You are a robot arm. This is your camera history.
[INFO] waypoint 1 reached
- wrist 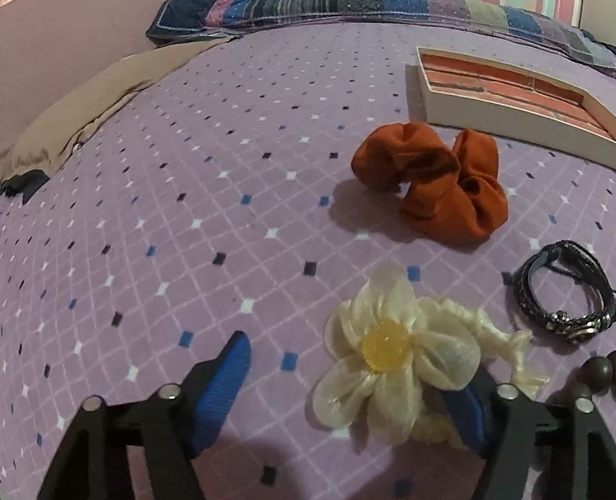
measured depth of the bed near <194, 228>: 183 millimeters
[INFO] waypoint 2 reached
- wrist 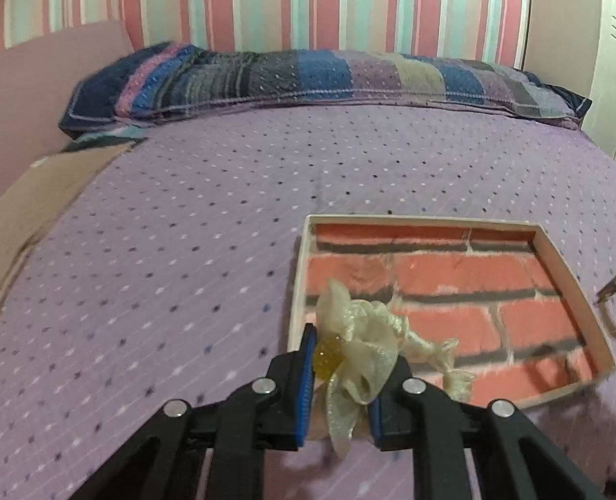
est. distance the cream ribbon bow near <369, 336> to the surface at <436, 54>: 1710 millimeters
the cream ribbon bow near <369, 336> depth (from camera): 101 millimeters
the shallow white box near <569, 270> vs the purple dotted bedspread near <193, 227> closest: The shallow white box
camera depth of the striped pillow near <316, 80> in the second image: 821 millimeters
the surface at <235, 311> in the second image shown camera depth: 297 millimeters
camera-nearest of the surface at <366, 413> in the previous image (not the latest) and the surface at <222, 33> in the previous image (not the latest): The surface at <366, 413> in the previous image (not the latest)
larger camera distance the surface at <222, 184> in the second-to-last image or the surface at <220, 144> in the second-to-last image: The surface at <220, 144> in the second-to-last image
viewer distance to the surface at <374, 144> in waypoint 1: 142 millimeters
